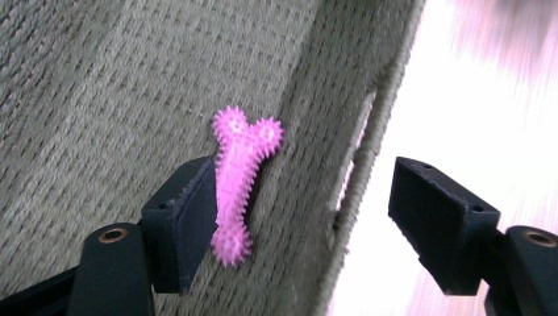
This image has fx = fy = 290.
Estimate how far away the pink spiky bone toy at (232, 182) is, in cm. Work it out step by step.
True size ≈ 10.0 cm
Edge pixels: (213, 253), (249, 124)
Size in pixels = √((249 − 213)² + (253 − 124)²) = 134 px
Depth = focal length × true size / size in pixels = 290 × 10.0 / 134 = 21.6 cm
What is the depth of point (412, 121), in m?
0.267
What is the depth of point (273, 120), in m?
0.226
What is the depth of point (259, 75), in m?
0.258
